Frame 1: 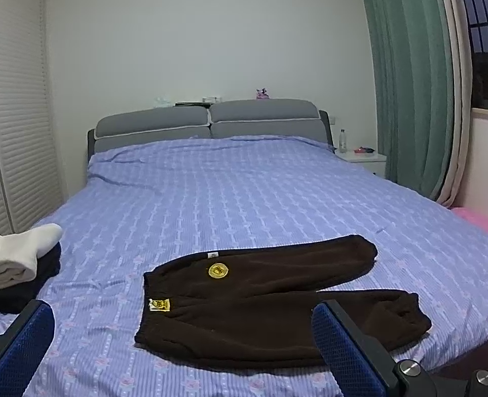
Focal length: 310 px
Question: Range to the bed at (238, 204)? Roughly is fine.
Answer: 1.15 m

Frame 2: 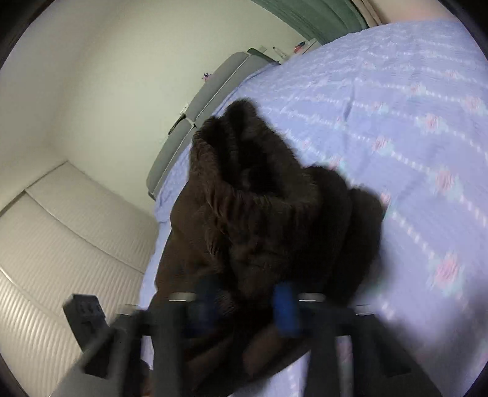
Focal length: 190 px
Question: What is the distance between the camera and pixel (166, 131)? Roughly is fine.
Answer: 1.94 m

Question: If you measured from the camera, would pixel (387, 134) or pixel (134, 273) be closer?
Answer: Pixel (387, 134)

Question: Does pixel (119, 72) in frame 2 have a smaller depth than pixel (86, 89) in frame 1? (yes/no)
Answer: Yes

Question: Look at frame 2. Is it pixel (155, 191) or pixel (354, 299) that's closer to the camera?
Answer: Pixel (354, 299)

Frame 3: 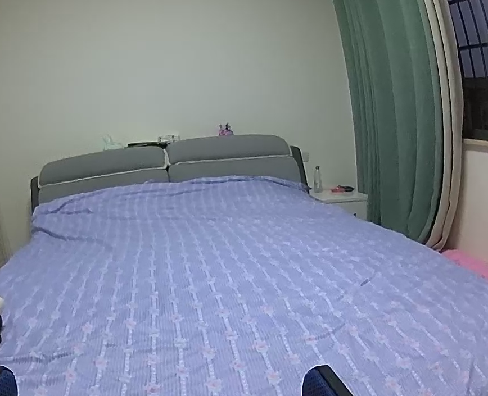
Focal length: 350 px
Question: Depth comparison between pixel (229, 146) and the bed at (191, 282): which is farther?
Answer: Pixel (229, 146)

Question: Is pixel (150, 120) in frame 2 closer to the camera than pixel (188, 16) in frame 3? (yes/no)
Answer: Yes

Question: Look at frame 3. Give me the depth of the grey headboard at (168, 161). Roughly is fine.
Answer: 2.35 m

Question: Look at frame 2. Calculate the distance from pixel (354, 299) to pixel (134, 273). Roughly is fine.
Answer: 2.00 m

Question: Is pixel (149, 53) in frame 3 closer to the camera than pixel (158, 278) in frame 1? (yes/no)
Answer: No

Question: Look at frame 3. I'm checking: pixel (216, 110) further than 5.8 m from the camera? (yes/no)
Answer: No

